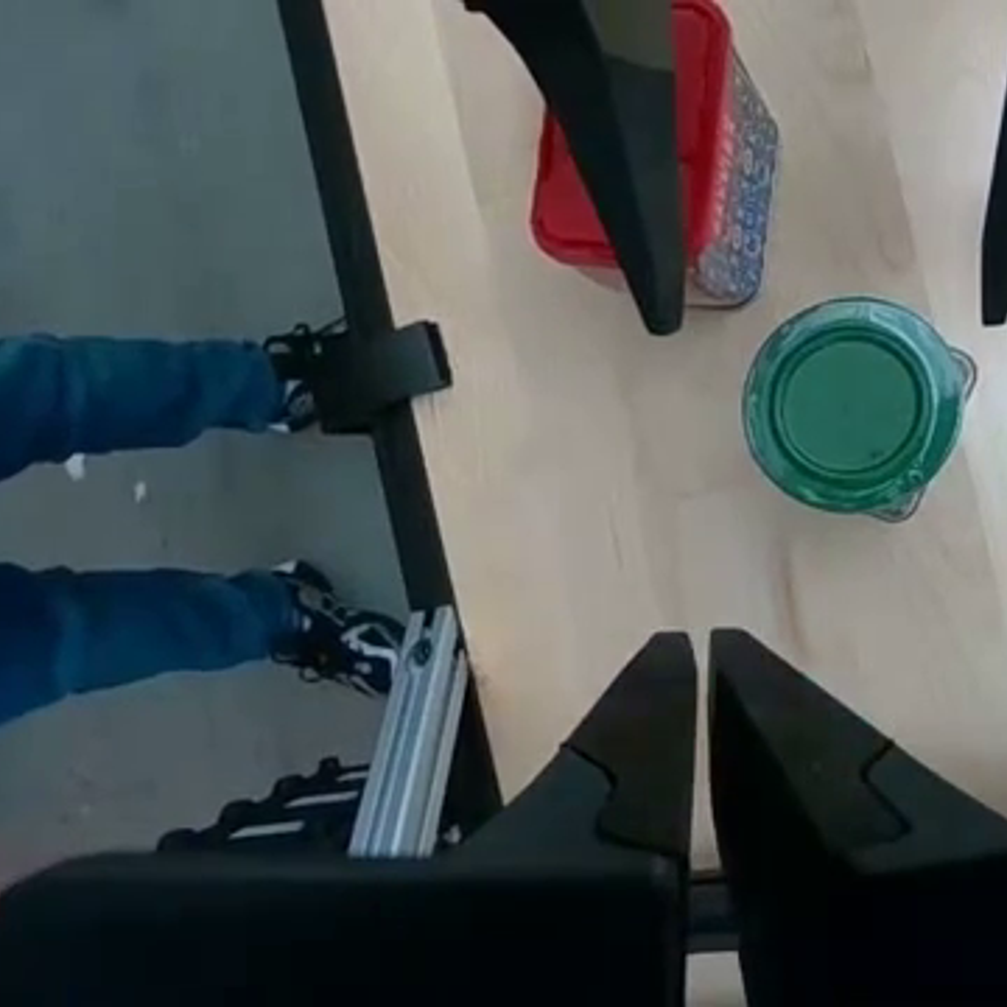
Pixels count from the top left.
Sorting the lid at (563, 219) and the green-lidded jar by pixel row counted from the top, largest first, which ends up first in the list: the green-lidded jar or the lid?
The green-lidded jar.
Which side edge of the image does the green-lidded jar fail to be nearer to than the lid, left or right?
Left.
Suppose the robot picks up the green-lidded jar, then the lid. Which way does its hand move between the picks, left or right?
Left.
